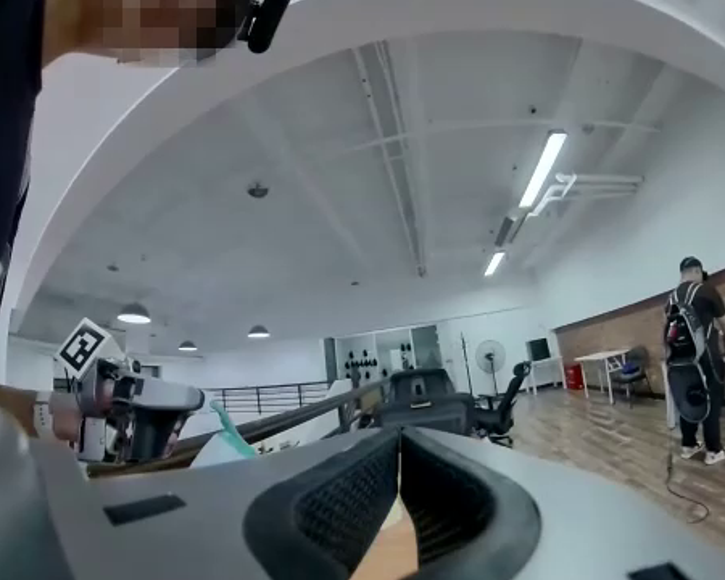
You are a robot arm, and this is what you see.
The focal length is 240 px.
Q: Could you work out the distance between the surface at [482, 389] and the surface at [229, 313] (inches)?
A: ~263.2 in
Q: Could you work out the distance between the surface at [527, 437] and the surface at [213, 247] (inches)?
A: ~218.3 in
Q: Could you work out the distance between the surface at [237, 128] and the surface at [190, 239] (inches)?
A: ~92.2 in
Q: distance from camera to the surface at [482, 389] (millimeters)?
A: Its depth is about 4603 mm.
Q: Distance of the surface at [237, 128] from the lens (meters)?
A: I'd say 2.182 m.
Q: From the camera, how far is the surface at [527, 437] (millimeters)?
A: About 2194 mm.
